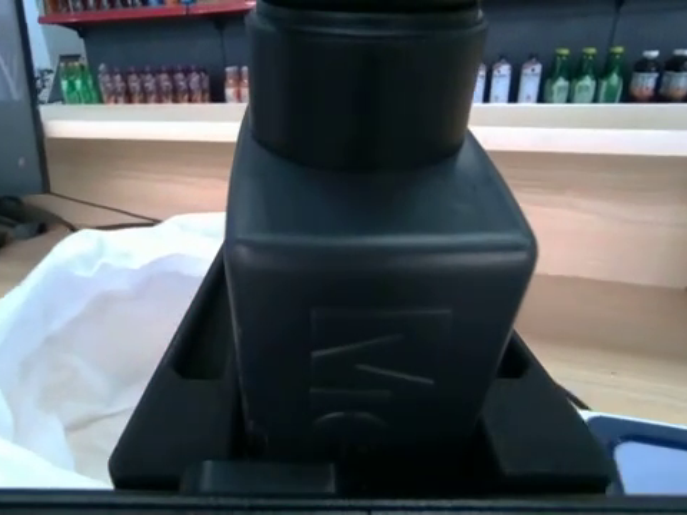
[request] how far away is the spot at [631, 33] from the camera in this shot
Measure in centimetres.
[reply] Roughly 169.7 cm.
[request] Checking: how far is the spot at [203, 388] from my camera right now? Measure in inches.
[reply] Around 2.9 in.
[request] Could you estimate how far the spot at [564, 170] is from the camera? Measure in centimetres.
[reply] It's about 48.9 cm away.
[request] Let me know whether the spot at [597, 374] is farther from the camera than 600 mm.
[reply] nope
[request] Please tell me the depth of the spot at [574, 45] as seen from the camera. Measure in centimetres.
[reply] Close to 175.6 cm.
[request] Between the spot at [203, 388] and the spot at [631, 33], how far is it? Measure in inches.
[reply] It comes to 81.3 in.
